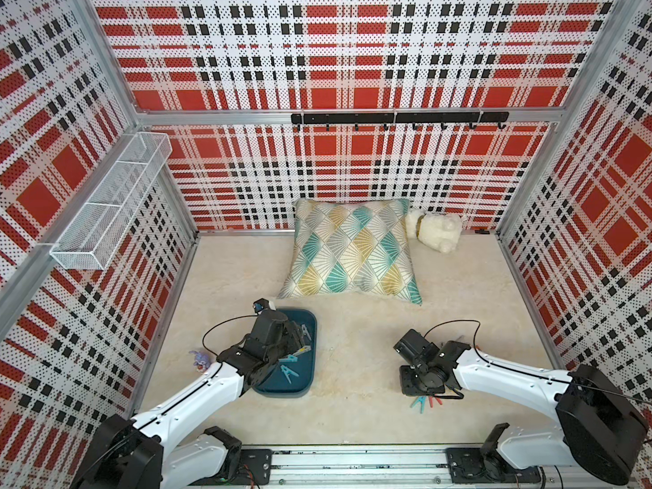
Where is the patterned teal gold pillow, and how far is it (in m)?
(340, 248), 0.964 m
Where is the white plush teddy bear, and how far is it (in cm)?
(433, 233), 112.9 cm
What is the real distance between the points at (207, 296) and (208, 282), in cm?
6.3
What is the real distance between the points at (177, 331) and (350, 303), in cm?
53.3
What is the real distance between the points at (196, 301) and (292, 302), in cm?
31.9
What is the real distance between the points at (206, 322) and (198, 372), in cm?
16.4
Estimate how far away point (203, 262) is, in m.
1.159
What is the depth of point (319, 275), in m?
0.950
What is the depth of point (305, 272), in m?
0.958
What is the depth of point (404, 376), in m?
0.772
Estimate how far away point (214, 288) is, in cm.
108.4
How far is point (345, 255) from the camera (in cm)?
95.2
